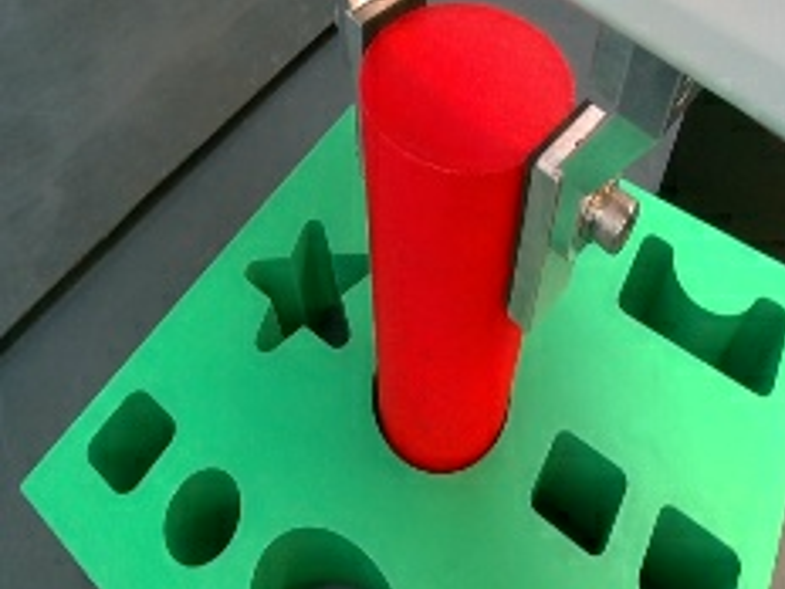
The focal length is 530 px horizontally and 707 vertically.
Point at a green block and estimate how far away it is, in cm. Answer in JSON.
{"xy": [600, 580], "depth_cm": 16.3}
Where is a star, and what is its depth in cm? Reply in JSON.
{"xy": [309, 286], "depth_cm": 24.2}
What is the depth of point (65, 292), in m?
0.297
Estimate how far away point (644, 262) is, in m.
0.232
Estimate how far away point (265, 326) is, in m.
0.211
